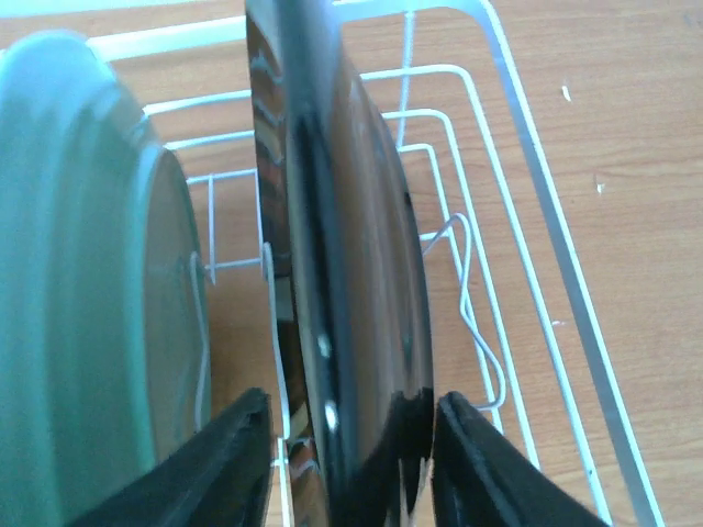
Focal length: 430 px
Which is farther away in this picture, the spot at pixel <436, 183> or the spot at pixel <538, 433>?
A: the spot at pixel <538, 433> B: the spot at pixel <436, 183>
B
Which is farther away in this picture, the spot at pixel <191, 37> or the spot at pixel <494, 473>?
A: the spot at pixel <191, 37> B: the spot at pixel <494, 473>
A
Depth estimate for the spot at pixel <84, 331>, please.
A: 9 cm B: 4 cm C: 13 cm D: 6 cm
A
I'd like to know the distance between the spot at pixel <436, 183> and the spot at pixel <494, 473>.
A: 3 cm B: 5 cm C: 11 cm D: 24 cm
D
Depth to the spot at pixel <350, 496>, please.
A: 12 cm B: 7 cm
B
